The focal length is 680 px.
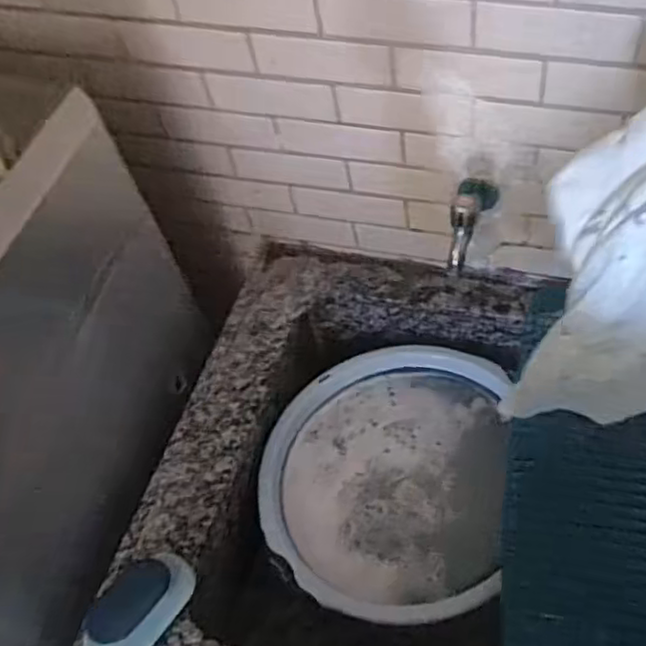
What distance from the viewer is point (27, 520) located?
68.8cm

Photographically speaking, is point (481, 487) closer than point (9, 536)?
No

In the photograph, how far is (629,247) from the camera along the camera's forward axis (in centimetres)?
33.6

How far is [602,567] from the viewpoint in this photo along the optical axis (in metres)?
0.610

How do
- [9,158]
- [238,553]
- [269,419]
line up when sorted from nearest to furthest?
[9,158] < [238,553] < [269,419]

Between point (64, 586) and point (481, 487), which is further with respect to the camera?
point (481, 487)

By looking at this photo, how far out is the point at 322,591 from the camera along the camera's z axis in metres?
0.755

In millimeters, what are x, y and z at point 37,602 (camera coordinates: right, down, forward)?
(-274, 279, 700)

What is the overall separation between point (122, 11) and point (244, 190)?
0.802 feet

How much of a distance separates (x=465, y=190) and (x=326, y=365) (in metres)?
0.310

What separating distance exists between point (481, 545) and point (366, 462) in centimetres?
18.1

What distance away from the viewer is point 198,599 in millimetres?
773

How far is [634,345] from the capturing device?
39.0 centimetres

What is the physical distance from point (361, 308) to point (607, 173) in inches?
23.59

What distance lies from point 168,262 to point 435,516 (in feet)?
1.413

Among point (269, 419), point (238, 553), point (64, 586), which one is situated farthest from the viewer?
point (269, 419)

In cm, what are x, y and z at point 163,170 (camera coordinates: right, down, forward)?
(-19.0, -18.5, 91.1)

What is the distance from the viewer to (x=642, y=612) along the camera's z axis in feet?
1.914

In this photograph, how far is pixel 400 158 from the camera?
0.792 m

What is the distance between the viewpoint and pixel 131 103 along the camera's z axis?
83.7cm

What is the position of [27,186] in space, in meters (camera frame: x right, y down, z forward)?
(-0.239, -0.109, 0.625)

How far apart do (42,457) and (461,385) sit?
0.499 meters

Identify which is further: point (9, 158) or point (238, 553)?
point (238, 553)
